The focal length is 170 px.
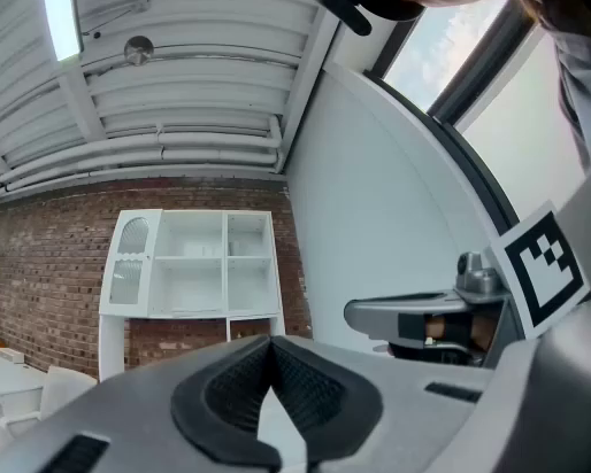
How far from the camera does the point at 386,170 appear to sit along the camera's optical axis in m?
0.749

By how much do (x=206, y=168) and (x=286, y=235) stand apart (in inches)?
37.83

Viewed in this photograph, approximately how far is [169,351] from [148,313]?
38.8cm

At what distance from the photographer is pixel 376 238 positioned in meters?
0.800

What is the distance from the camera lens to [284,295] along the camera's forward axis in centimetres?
124.9

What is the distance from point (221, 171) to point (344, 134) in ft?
3.761

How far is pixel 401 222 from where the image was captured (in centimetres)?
68.2

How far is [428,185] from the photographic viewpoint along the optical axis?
0.575 meters

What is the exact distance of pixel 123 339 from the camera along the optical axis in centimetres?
64.1

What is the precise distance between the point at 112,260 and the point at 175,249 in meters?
0.422

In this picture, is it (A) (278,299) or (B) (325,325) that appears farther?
(B) (325,325)

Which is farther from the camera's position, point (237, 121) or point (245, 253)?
point (237, 121)

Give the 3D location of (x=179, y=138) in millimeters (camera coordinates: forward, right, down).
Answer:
(1064, -842, -773)

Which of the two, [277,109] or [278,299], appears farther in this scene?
[277,109]

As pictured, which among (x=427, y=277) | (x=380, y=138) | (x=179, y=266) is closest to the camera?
(x=427, y=277)

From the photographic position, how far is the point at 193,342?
0.866 m

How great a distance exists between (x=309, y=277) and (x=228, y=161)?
1.226 metres

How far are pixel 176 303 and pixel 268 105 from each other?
1.795m

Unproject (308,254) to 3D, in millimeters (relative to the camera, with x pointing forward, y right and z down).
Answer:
(1352, 104, 138)

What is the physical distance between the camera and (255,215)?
111.6 cm

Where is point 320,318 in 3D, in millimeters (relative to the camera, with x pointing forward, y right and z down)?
(1134, 183, 568)

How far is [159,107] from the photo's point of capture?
1.049 metres

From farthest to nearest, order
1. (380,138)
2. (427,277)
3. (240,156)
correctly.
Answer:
(240,156) → (380,138) → (427,277)
